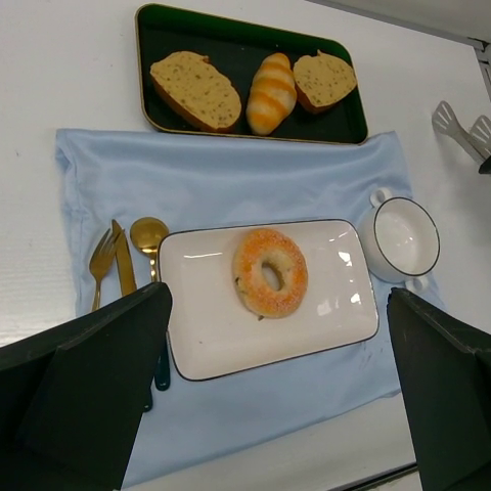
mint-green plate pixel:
Mint-green plate not visible
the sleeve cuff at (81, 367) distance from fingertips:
No sleeve cuff in view
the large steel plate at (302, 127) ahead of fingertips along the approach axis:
Not in frame
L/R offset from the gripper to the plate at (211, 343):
Left: 8 centimeters
